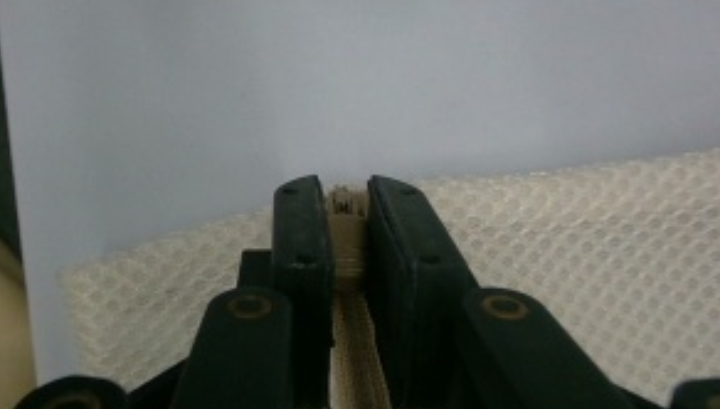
1. From where this photo was taken, how far away is the point at <351, 262>? Give it in mm.
It's roughly 97 mm from the lens.
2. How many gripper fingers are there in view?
There are two gripper fingers.
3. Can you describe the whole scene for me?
A black gripper reaches in from the bottom of the view with a tan, woven-looking strip pinched between its jaws. Beneath it lies an off-white sheet with a honeycomb-like texture, resting on a smooth, pale bluish-grey surface. Along the left edge there is a dark area and a bit of something yellowish-tan.
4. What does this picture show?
A black two-fingered gripper is holding a narrow tan strip of material above a pale, bumpy-textured sheet.
5. How far into the scene is the point at <435, 193>, counting from the camera? Give it in mm.
Roughly 130 mm.
